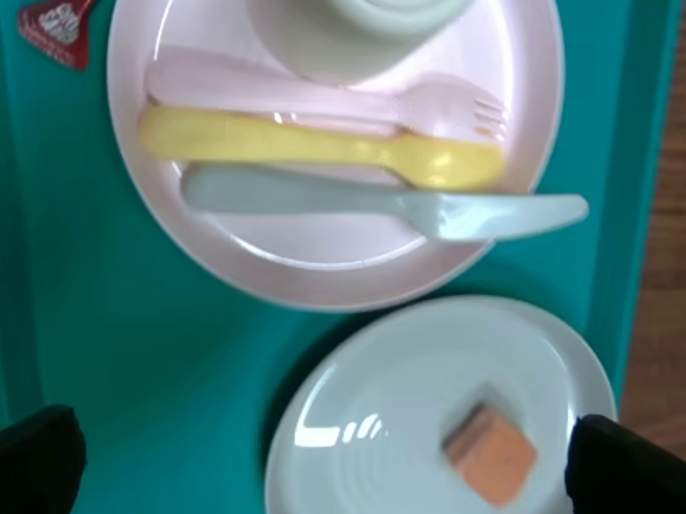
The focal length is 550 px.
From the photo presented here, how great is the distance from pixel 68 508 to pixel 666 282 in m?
0.31

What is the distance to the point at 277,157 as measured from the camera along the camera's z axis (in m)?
0.23

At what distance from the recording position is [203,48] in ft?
0.70

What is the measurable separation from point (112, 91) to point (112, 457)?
170mm

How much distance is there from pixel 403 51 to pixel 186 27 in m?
0.09

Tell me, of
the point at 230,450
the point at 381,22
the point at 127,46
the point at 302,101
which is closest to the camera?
the point at 381,22

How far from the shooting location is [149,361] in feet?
0.82

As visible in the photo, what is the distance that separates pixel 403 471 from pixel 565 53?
0.22 m

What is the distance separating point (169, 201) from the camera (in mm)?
223

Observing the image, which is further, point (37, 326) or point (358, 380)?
point (358, 380)

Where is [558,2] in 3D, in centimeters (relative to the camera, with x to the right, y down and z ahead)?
(9.7, -11.5, 24.5)

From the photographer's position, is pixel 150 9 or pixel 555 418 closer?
pixel 150 9

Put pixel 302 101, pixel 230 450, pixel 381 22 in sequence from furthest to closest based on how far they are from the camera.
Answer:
1. pixel 230 450
2. pixel 302 101
3. pixel 381 22

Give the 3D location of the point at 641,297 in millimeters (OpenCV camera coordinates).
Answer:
(163, 22, 303)

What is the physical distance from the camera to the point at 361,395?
0.903ft

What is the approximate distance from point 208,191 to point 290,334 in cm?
8.0

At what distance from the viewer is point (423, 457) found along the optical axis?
11.53 inches

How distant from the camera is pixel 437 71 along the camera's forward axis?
0.23m

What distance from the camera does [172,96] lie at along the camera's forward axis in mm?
213

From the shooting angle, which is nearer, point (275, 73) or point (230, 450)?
point (275, 73)

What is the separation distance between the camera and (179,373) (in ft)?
0.84

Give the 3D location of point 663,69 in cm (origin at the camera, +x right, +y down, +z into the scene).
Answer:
(14.6, -8.6, 25.0)

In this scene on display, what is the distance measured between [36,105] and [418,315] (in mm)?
190
